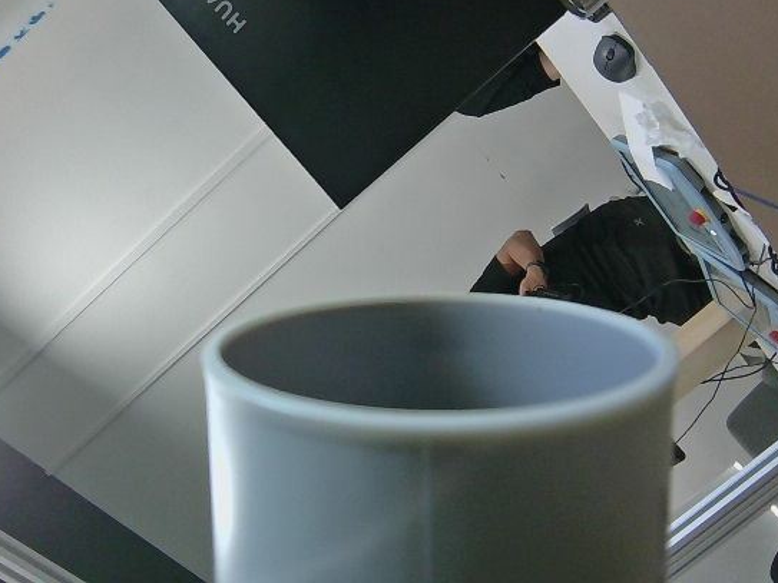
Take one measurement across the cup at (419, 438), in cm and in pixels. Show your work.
True span ≈ 7.5 cm
Opposite edges: (209, 438), (669, 438)
Span in the image = 669 − 209 = 460 px
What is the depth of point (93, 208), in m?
2.70
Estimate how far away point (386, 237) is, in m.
2.82
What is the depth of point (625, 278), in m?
1.88
